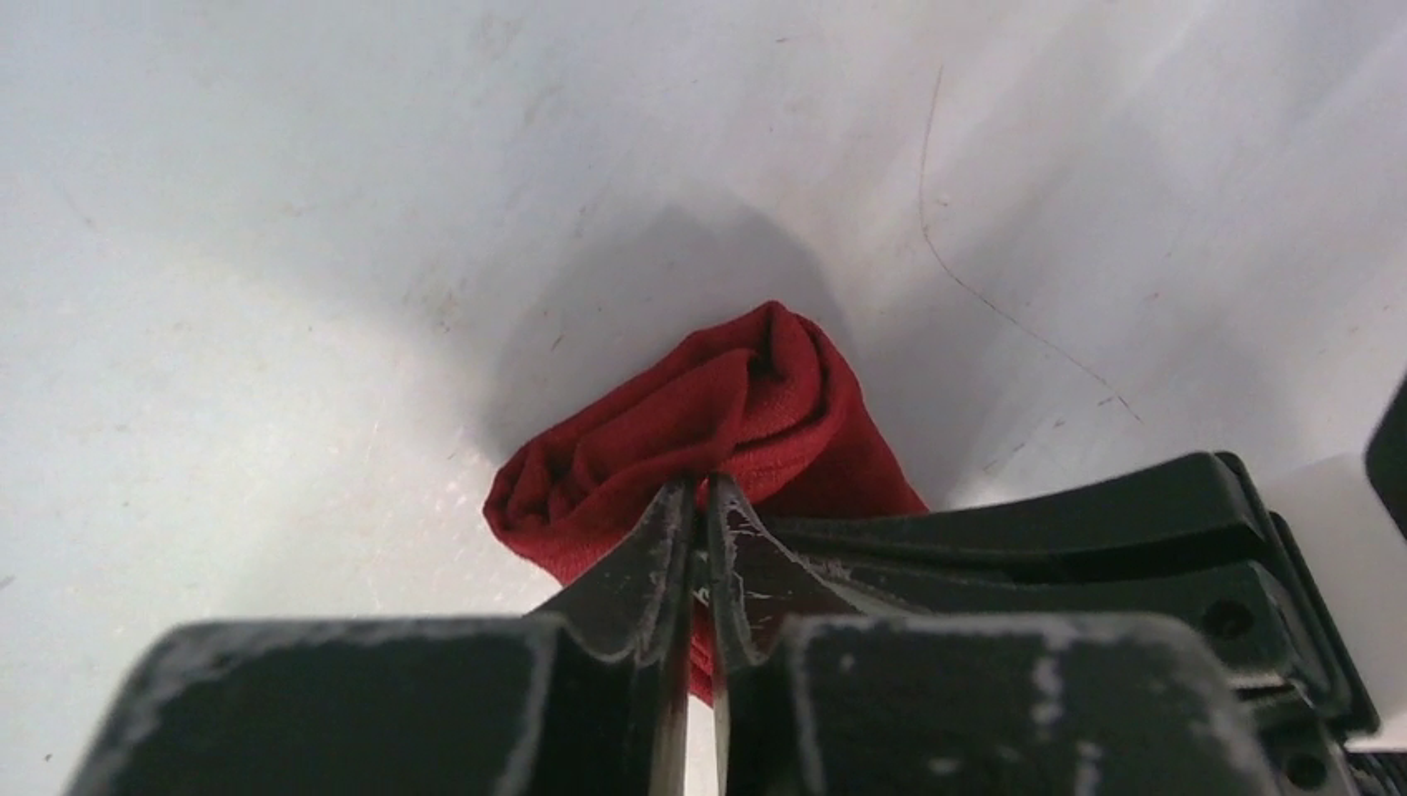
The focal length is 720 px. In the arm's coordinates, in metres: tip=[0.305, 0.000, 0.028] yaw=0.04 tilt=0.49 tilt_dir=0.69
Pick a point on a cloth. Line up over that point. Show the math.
Cloth: at (745, 407)
Spot straight below the gripper: (664, 430)
Gap right in the image ≈ 0.013 m
Gap up in the image ≈ 0.014 m
Image right, in the arm's axes = (cos(yaw), sin(yaw)) = (cos(0.04), sin(0.04)) = (0.999, 0.040)
Image up, in the arm's axes = (-sin(yaw), cos(yaw)) = (-0.040, 0.999)
Move = gap right × image right + gap up × image up = 0.013 × (0.999, 0.040) + 0.014 × (-0.040, 0.999) = (0.012, 0.015) m
Goal = tip + move = (0.305, 0.000) + (0.012, 0.015) = (0.317, 0.015) m
Length of the move = √(0.012² + 0.015²) = 0.019 m
Lined up already (within 0.02 m)? 0.019 < 0.02, so yes
